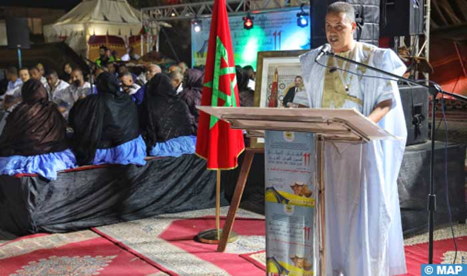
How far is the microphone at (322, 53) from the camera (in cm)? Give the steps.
Edge pixels: (314, 58), (330, 47)
True size across the line of sight ≈ 9.6 cm
Size in pixels = √((330 − 314)² + (58 − 47)²) = 19 px
Focal length ≈ 560 px
Distance from the camera = focal length × true size ÷ size in pixels = 560 × 9.6 ÷ 19 = 282.9 cm
